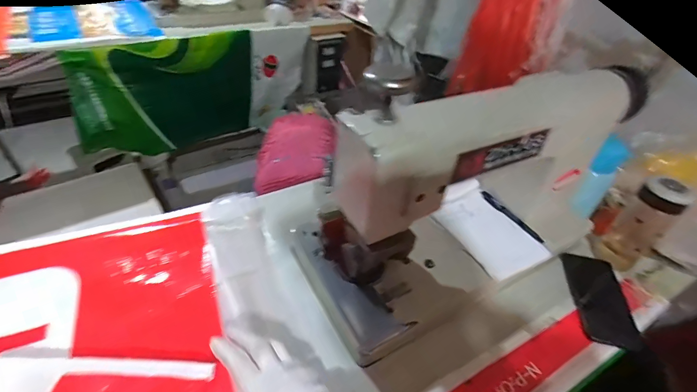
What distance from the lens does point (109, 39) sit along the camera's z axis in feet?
4.057

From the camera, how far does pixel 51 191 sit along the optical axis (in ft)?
4.253

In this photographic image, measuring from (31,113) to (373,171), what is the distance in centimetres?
248.1

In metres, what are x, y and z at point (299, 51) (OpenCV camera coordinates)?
(-0.228, -0.676, 1.683)

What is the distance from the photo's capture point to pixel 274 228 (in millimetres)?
658

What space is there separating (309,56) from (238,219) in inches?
50.62

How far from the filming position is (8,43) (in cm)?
113.9

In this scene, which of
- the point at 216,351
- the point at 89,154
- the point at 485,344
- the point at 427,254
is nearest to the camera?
the point at 216,351

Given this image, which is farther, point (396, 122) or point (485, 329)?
point (485, 329)

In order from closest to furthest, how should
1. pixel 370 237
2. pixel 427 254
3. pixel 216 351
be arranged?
1. pixel 216 351
2. pixel 370 237
3. pixel 427 254

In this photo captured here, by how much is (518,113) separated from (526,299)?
0.303m

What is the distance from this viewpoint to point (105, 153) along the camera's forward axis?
1.574 meters

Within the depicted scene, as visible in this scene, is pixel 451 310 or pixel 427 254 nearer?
pixel 451 310

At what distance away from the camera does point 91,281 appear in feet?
1.885

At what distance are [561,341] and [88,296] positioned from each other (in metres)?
0.719

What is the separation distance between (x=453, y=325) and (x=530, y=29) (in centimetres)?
90.8

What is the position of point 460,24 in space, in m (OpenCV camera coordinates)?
(0.388, -0.593, 1.242)

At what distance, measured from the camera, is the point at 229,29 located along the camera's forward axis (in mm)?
1408

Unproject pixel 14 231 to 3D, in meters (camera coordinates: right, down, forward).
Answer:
(-1.099, 0.118, 1.179)

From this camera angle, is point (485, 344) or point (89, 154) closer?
point (485, 344)

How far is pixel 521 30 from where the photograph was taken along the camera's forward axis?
1.030m

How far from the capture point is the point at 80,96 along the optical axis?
4.412ft

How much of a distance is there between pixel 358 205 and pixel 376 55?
4.565ft
